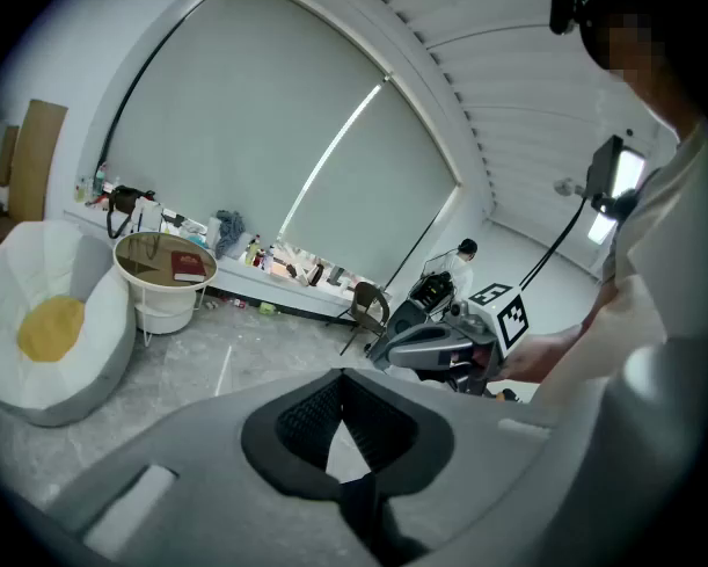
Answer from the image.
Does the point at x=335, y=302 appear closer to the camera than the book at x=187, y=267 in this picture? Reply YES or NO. NO.
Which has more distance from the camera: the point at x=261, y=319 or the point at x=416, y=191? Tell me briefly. The point at x=416, y=191 is more distant.
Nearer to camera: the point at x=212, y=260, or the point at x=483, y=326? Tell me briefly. It looks like the point at x=483, y=326 is nearer.
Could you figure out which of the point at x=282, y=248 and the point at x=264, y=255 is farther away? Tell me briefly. That would be the point at x=282, y=248.
